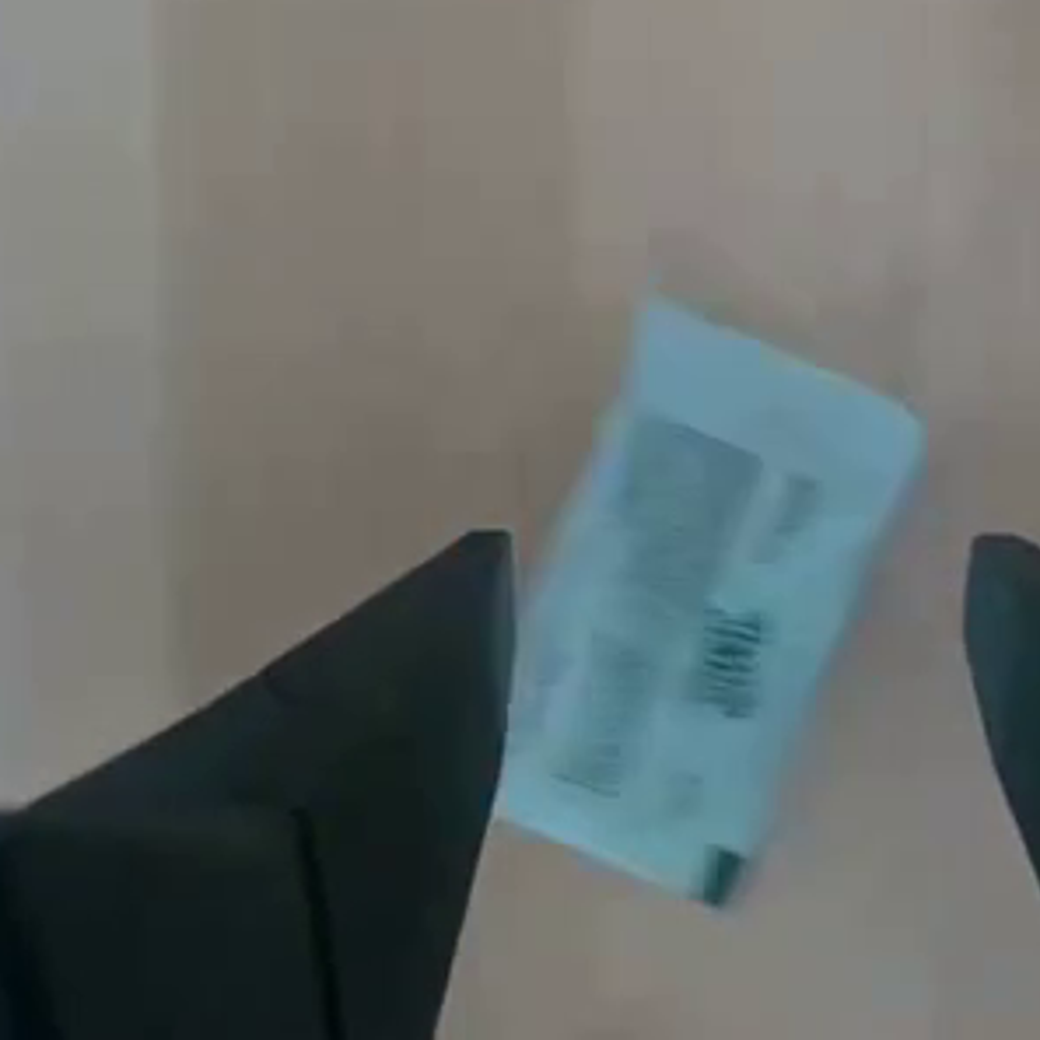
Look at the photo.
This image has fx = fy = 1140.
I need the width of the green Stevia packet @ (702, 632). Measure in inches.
I'd say 1.3 in.
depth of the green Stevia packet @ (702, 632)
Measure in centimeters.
12.5 cm or so.
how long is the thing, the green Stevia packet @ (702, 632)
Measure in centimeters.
around 6.1 cm
